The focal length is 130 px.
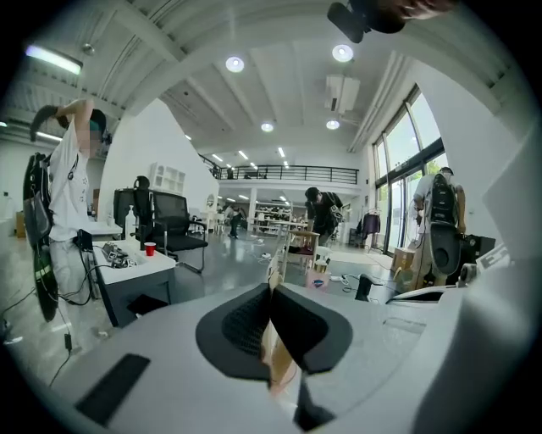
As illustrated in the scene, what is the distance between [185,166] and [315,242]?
397.5 centimetres

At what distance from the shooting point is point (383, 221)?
3.70 metres

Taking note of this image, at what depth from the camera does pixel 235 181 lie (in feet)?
19.90

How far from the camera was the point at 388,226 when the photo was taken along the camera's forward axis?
325.8 centimetres

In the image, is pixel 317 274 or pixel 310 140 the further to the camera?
pixel 310 140

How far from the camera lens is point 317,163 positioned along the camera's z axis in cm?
554.6

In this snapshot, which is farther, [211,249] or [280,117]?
[280,117]

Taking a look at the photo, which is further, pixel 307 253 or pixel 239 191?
pixel 239 191

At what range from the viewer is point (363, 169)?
4.59m

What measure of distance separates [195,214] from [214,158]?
4808 mm

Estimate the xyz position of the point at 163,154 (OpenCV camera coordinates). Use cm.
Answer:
(-272.4, -159.9, 248.6)

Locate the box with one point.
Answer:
(273,343)

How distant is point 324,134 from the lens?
5175mm

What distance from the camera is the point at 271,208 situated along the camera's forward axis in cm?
615.5

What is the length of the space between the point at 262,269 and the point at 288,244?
0.70 meters

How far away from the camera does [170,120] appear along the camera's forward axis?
2434mm

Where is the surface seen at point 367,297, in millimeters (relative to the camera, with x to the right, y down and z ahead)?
(294, 243, 300)

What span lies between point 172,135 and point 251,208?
4278 mm
